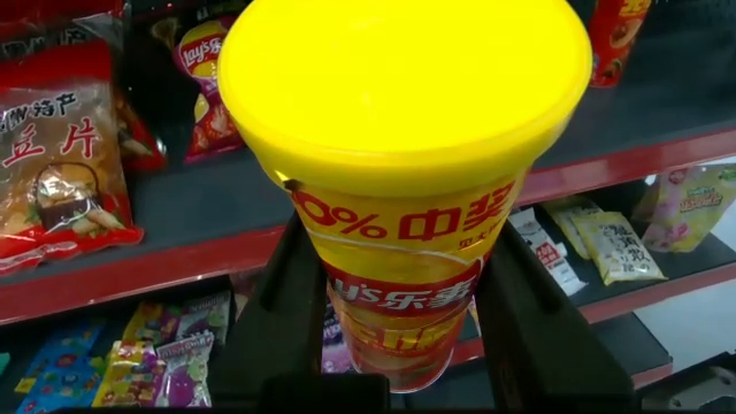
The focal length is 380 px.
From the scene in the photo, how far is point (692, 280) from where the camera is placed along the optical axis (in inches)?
32.49

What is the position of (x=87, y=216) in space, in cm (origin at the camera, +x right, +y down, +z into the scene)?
(-29.0, 0.2, 37.9)

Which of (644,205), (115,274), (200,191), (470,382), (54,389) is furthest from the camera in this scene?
(470,382)

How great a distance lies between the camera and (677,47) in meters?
0.67

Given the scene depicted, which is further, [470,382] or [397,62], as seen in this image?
[470,382]

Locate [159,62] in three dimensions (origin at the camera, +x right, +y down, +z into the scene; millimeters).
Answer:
(-299, -215, 522)

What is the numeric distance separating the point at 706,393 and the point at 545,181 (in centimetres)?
24.5

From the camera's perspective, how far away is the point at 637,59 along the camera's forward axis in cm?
64.4

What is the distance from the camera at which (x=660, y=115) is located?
0.50m

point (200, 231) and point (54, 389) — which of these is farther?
point (54, 389)

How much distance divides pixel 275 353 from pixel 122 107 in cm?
55.2

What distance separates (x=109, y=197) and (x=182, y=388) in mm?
440

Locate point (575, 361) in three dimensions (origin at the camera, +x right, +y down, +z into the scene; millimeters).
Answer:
(37, 26, 67)

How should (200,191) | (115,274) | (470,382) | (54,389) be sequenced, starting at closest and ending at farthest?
(115,274), (200,191), (54,389), (470,382)

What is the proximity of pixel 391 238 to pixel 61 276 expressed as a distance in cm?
44.8

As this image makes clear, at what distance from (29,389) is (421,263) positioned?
3.134 feet

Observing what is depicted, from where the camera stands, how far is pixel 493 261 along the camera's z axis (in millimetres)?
92

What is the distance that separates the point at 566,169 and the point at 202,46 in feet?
1.54

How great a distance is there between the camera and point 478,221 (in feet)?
0.22

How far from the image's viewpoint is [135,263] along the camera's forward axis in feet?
1.25

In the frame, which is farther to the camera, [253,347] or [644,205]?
[644,205]

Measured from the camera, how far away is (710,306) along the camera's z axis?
1.30 m

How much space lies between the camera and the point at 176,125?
0.56 m
